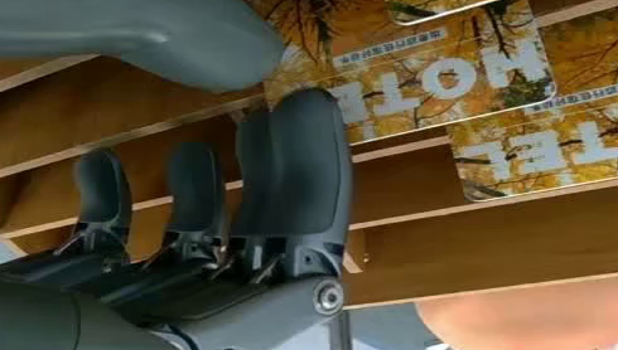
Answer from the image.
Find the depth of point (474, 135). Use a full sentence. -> The depth of point (474, 135) is 11.2 cm.
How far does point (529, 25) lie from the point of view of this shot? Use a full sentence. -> In camera coordinates, point (529, 25) has a depth of 9.8 cm.
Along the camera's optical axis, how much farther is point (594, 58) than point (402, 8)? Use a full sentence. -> Depth-wise, point (594, 58) exceeds point (402, 8) by 2.2 cm.
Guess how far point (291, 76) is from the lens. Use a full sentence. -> From the viewpoint of this photo, point (291, 76) is 10.8 cm away.
